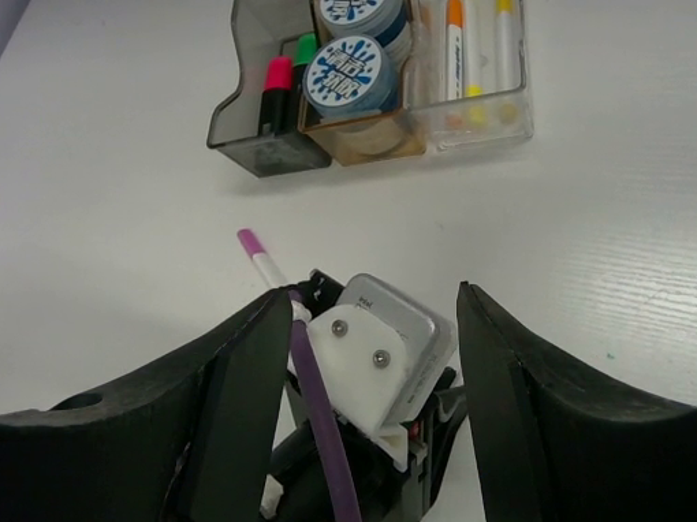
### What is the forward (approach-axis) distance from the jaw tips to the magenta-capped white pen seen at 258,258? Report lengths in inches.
Approximately 6.9 inches.

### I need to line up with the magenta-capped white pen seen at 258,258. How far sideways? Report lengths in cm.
I'd say 10.0 centimeters to the left.

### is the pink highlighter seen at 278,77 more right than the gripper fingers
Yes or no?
no

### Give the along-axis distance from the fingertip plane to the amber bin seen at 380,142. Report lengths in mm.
Approx. 226 millimeters.

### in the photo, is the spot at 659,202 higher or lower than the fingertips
In the photo, the spot at 659,202 appears higher than the fingertips.

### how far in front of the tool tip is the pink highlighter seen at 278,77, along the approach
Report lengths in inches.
Around 13.0 inches forward.

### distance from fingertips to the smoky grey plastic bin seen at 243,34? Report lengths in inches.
Approximately 15.5 inches.

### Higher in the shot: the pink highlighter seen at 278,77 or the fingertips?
In the shot, the pink highlighter seen at 278,77 appears higher than the fingertips.

